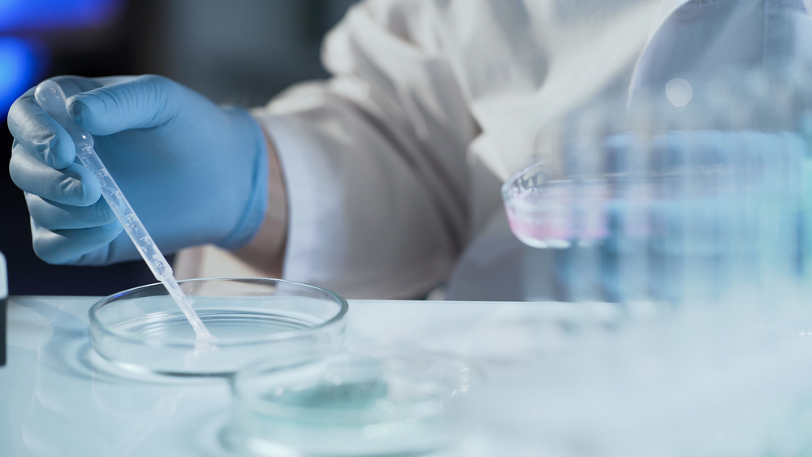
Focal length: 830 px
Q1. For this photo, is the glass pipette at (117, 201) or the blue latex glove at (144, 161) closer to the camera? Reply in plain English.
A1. In this photo, of the glass pipette at (117, 201) and the blue latex glove at (144, 161), the one closer to the camera is the glass pipette.

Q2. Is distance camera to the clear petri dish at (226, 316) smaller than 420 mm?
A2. yes

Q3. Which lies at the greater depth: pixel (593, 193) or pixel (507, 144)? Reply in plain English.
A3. Seen from the camera, of pixel (593, 193) and pixel (507, 144) the further one is pixel (507, 144).

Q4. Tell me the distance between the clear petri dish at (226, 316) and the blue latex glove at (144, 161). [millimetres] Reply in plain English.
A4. Going straight from the clear petri dish at (226, 316) to the blue latex glove at (144, 161) covers 148 mm.

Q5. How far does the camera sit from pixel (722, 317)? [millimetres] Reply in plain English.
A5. From the viewpoint of this photo, pixel (722, 317) is 269 mm away.

